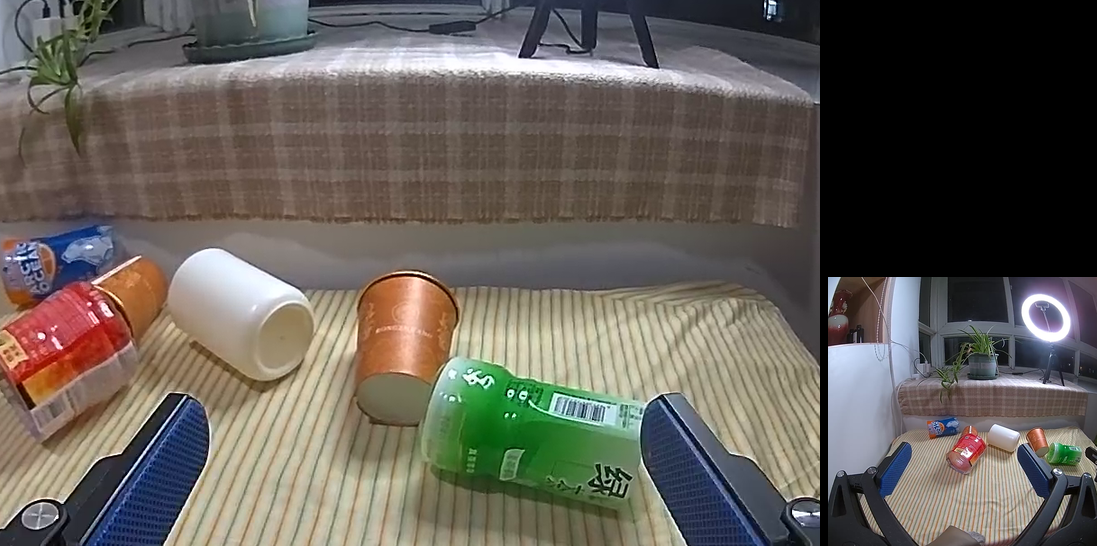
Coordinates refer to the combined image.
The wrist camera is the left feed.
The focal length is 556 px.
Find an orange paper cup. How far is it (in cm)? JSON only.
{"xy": [404, 356], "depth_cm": 32.2}
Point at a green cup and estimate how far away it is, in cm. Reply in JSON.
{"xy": [531, 435], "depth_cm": 26.5}
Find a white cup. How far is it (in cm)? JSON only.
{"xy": [247, 313], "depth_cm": 34.8}
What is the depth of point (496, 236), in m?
0.481
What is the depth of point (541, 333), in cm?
42.6
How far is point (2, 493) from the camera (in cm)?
25.3
